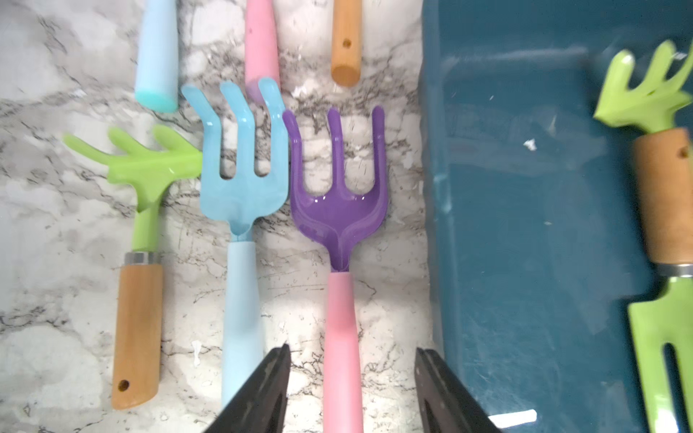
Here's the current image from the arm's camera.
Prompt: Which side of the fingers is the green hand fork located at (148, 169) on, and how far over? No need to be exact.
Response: 15 centimeters left

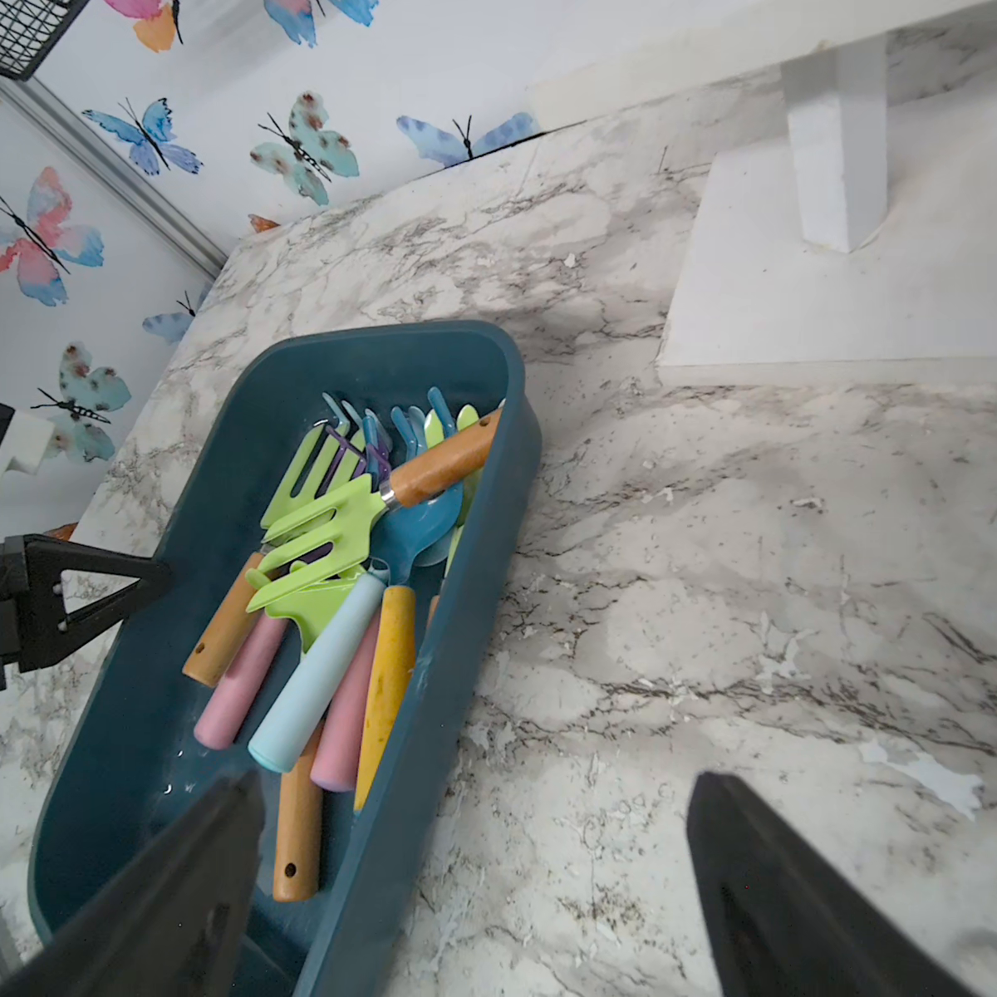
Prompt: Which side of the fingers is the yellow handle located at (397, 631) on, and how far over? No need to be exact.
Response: 3 centimeters left

